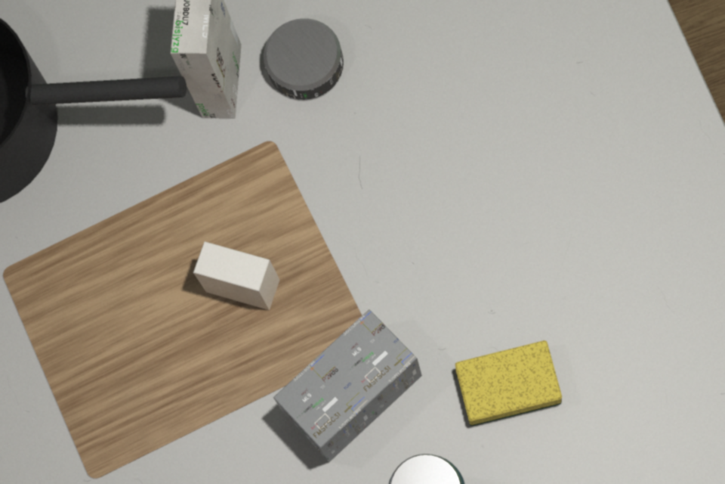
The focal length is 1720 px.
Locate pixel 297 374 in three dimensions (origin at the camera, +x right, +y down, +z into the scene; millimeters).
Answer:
(-64, 132, 1713)

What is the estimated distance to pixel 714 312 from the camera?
5.810 ft

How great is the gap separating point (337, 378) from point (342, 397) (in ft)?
0.065

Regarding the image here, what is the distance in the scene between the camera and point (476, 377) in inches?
68.67

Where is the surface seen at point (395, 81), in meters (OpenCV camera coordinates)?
(0.036, -0.176, 1.882)

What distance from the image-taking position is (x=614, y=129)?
1.841m

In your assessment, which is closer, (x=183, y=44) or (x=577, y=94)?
(x=183, y=44)

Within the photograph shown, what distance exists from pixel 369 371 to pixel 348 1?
1.475 ft

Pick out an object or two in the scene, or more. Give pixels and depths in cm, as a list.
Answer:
- can [303, 59]: 186.2 cm
- box [208, 55]: 172.8 cm

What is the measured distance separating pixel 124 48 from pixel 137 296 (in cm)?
29.1

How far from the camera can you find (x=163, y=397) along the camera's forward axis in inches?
70.78

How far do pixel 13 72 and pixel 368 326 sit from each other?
0.524 m

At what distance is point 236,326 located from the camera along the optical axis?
5.950ft

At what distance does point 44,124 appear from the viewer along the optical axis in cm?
185.3

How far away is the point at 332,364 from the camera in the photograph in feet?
5.617

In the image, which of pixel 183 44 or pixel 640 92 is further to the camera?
pixel 640 92

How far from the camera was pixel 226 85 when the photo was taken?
6.013 ft
